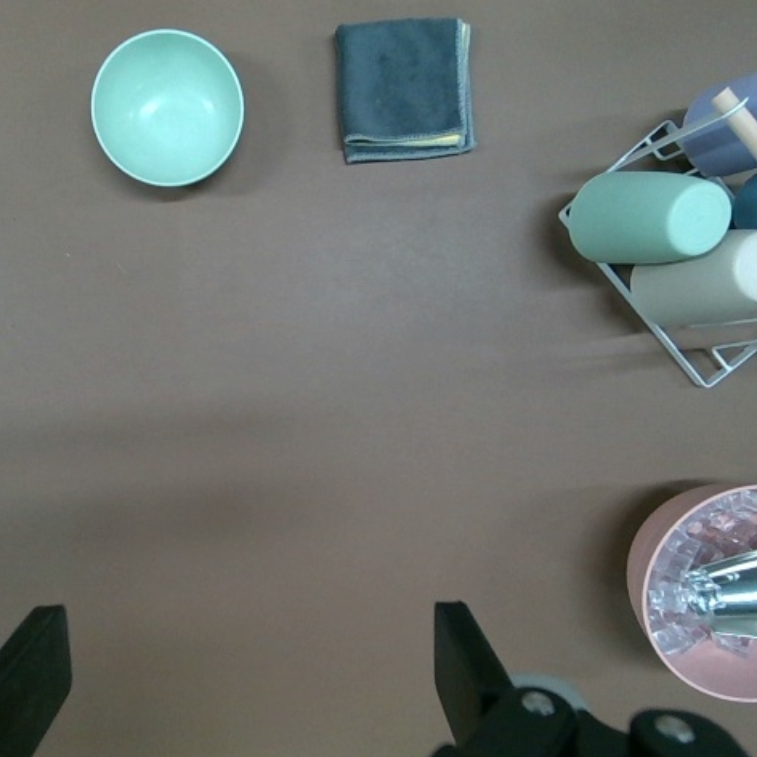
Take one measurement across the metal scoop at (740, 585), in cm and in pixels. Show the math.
Actual size ≈ 7.7 cm
Endpoints: (740, 554), (740, 637)
Size in the image = 637 − 554 = 83 px
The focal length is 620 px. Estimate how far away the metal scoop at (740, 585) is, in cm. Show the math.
Depth = focal length × actual size / size in the image = 620 × 7.7 / 83 = 57.5 cm
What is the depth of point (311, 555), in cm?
63.4
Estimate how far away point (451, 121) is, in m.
0.584
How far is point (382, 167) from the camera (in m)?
0.598
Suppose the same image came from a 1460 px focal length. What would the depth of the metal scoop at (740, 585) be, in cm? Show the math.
Depth = focal length × actual size / size in the image = 1460 × 7.7 / 83 = 135.4 cm
